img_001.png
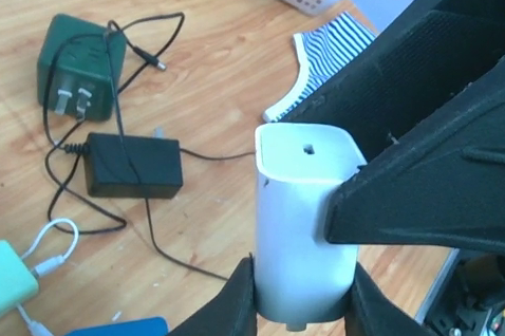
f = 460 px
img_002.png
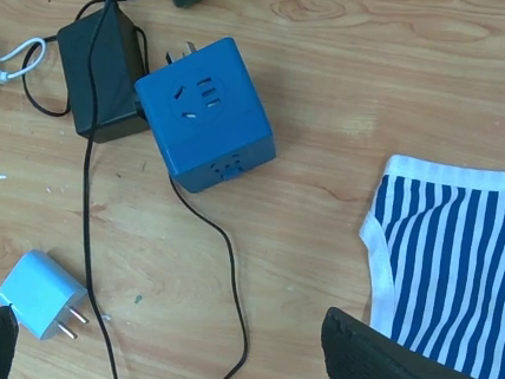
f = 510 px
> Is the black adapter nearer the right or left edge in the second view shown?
Left
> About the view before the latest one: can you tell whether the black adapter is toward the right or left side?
Left
